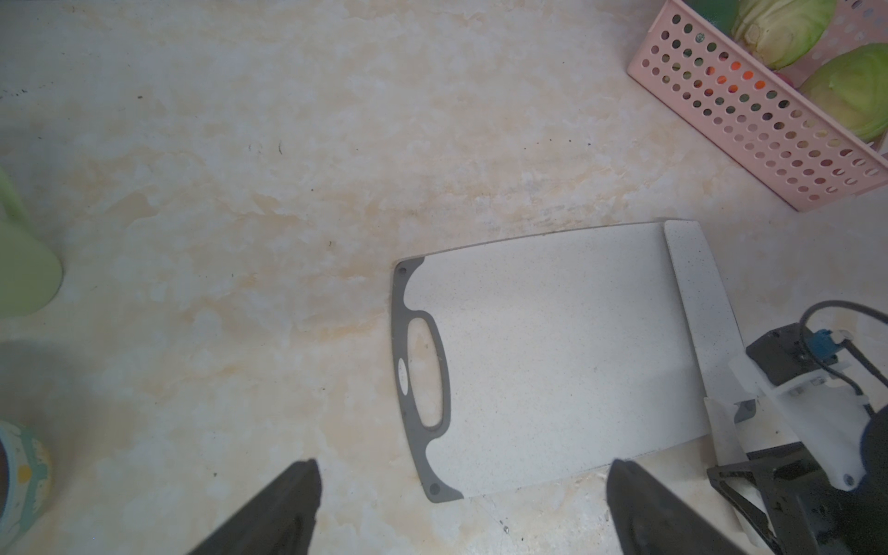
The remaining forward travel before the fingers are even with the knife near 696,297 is 21.3 cm.
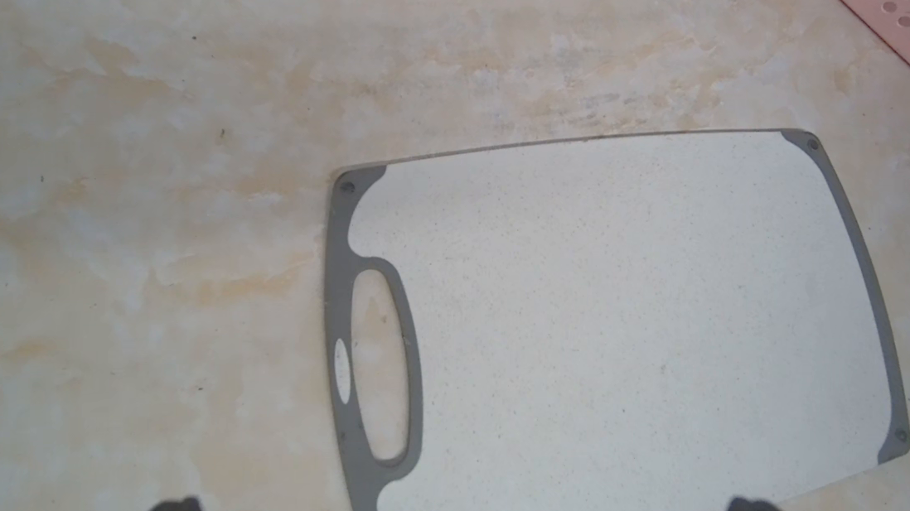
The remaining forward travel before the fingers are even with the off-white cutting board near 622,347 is 17.4 cm.
